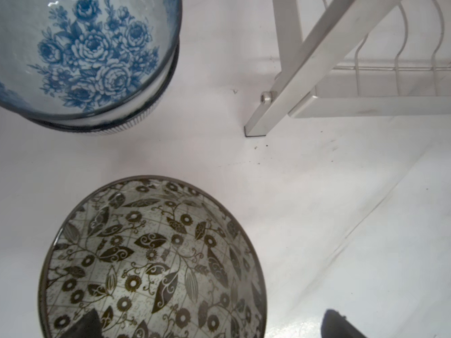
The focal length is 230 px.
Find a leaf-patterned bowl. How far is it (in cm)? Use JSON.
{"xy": [151, 257], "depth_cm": 15.7}
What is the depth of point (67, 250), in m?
0.12
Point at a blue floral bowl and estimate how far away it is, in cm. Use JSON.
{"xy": [59, 59], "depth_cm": 15.3}
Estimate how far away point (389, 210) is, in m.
0.22
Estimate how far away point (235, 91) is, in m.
0.20
